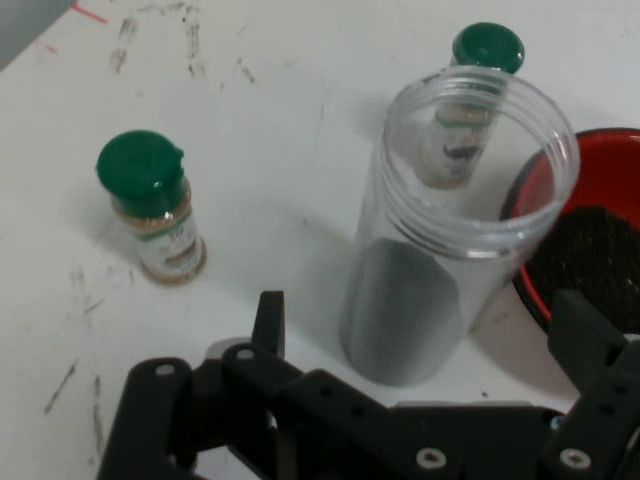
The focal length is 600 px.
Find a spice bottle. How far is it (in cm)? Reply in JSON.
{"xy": [141, 172], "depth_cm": 27.1}
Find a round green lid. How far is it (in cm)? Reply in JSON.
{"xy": [490, 45], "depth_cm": 31.3}
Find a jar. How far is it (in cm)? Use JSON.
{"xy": [438, 252], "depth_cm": 19.1}
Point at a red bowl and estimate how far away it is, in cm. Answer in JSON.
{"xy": [607, 184], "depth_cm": 36.6}
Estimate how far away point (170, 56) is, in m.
0.437
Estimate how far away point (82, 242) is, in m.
0.365
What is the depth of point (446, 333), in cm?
25.6
